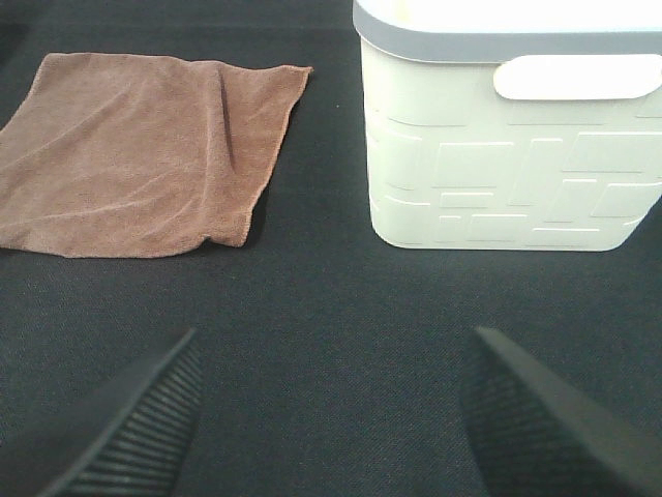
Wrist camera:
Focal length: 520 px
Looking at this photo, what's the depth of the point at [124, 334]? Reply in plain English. The depth at the point at [124, 334] is 15.2 inches.
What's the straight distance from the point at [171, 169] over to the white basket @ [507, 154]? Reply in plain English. The distance of the point at [171, 169] from the white basket @ [507, 154] is about 12.1 inches.
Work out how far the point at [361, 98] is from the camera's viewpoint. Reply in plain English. The depth of the point at [361, 98] is 21.4 inches.
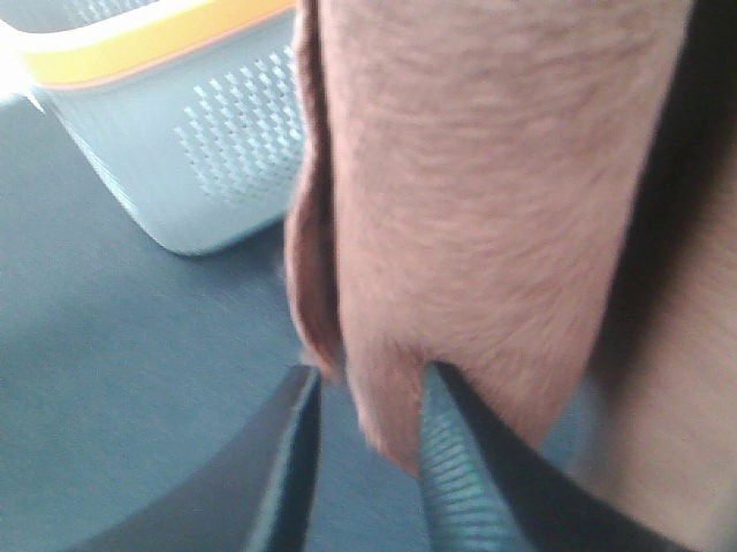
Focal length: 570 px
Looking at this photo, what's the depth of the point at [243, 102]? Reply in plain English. The depth at the point at [243, 102] is 12.4 inches.
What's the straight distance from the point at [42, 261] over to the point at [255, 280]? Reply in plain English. The distance of the point at [42, 261] from the point at [255, 280] is about 6.1 inches.
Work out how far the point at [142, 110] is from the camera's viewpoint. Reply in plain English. The depth of the point at [142, 110] is 11.4 inches.
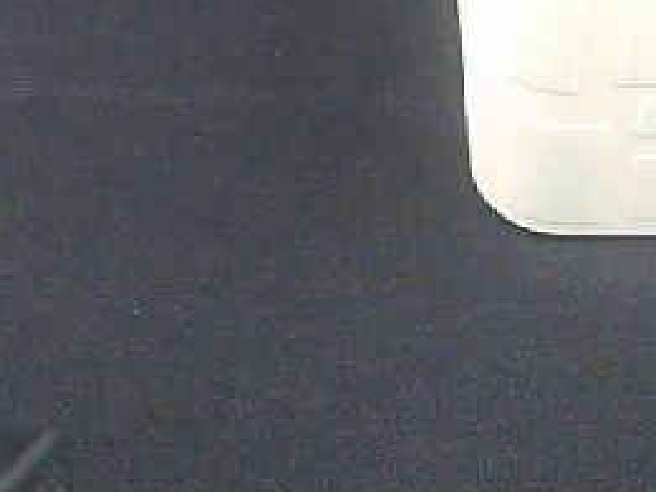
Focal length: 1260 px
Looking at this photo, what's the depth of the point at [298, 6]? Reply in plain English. The depth at the point at [298, 6] is 19.6 inches.
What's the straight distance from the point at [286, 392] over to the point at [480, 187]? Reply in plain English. The distance of the point at [286, 392] from the point at [480, 187] is about 3.9 inches.
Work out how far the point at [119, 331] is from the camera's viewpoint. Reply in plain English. The depth of the point at [119, 331] is 16.4 inches.
